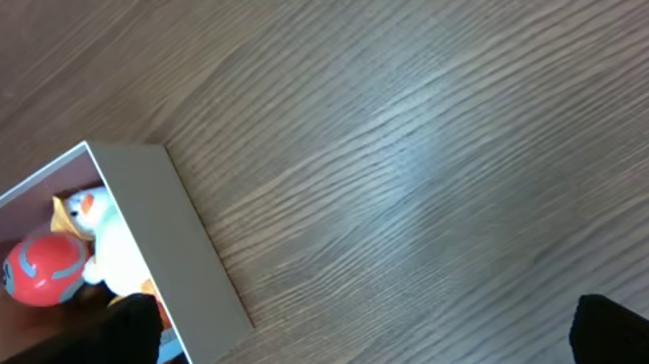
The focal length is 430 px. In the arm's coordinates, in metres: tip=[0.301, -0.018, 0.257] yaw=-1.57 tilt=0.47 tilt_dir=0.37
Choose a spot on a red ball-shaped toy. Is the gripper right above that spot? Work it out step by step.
Red ball-shaped toy: pixel (44, 263)
Going straight down, the gripper lands at: (420, 205)
Gap right in the image ≈ -0.284 m
Gap up in the image ≈ -0.044 m
Image right, in the arm's axes = (cos(yaw), sin(yaw)) = (cos(-1.57), sin(-1.57)) = (0.001, -1.000)
Image up, in the arm's axes = (-sin(yaw), cos(yaw)) = (1.000, 0.001)
Move = gap right · image right + gap up · image up = -0.284 · (0.001, -1.000) + (-0.044) · (1.000, 0.001) = (-0.044, 0.284) m
Goal = tip + move = (0.301, -0.018) + (-0.044, 0.284) = (0.257, 0.266) m
Distance to move = √((-0.044)² + 0.284²) = 0.287 m
Lined up (within 0.02 m)? 0.287 ≥ 0.02, so no
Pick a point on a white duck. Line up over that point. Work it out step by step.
White duck: pixel (115, 267)
Going straight down, the gripper lands at: (420, 205)
Gap right in the image ≈ -0.233 m
Gap up in the image ≈ -0.048 m
Image right, in the arm's axes = (cos(yaw), sin(yaw)) = (cos(-1.57), sin(-1.57)) = (0.001, -1.000)
Image up, in the arm's axes = (-sin(yaw), cos(yaw)) = (1.000, 0.001)
Move = gap right · image right + gap up · image up = -0.233 · (0.001, -1.000) + (-0.048) · (1.000, 0.001) = (-0.048, 0.233) m
Goal = tip + move = (0.301, -0.018) + (-0.048, 0.233) = (0.253, 0.215) m
Distance to move = √((-0.048)² + 0.233²) = 0.238 m
Lined up to begin with (within 0.02 m)? 0.238 ≥ 0.02, so no
